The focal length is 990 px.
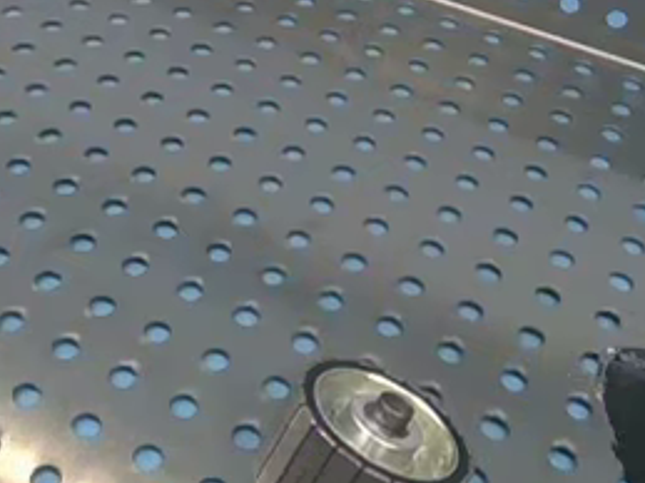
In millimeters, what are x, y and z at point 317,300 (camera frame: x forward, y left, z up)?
(264, 2, -16)

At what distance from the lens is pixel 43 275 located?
0.252m

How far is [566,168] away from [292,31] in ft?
0.346

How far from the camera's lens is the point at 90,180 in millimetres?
280

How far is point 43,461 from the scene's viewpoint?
0.210 meters

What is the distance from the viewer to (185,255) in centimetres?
26.5

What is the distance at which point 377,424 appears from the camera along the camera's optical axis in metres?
0.194

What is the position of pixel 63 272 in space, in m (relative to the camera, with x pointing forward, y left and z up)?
(0.252, 0.068, -0.008)

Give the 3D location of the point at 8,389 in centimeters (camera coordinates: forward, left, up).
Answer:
(22.2, 7.3, -3.5)

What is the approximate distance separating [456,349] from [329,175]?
69mm

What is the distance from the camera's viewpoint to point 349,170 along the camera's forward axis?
30.7 cm

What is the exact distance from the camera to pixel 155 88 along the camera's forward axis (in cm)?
31.7

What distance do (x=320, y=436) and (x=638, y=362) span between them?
0.302 ft

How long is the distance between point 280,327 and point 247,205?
4.6 cm

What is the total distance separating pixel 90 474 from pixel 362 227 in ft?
0.374

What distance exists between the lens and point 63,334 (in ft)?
0.779

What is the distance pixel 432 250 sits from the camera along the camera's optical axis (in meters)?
0.291
